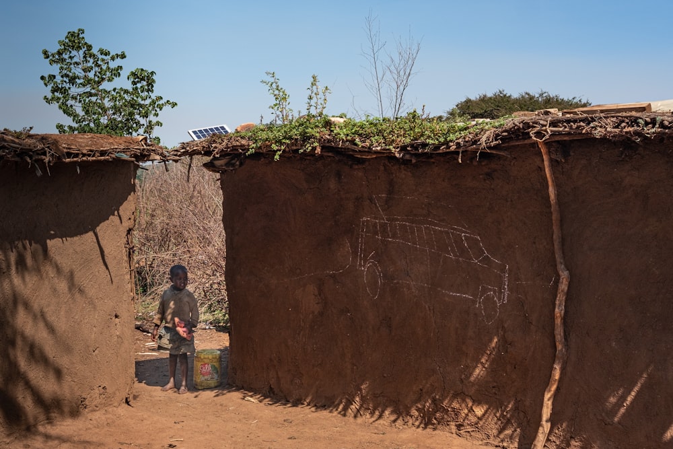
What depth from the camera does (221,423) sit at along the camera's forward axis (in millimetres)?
6410

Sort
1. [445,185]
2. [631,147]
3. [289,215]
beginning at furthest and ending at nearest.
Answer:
[289,215], [445,185], [631,147]

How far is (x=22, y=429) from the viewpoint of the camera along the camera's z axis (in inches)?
220

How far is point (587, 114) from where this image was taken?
15.9ft

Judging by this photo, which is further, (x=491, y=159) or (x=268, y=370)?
(x=268, y=370)

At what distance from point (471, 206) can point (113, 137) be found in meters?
3.52

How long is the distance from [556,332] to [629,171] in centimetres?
129

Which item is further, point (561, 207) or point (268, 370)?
point (268, 370)

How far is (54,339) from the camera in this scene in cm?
586

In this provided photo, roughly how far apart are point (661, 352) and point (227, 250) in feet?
14.4

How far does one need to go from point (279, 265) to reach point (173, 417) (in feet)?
5.89

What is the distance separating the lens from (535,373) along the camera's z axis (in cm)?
519

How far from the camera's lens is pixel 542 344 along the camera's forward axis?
5.17m

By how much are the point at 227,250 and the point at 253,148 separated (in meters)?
1.31

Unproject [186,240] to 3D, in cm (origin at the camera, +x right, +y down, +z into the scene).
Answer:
(-280, 30, 1249)

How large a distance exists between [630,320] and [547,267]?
704mm

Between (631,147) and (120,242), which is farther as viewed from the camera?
(120,242)

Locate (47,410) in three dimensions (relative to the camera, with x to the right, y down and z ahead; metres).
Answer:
(-2.51, 1.62, 5.82)

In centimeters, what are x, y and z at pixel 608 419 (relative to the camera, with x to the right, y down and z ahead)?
(195, 140, 482)

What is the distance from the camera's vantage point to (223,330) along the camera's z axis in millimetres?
10672

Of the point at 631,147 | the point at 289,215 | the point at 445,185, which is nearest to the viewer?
the point at 631,147

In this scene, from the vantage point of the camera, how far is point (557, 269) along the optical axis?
16.6 ft

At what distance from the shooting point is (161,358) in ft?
30.0
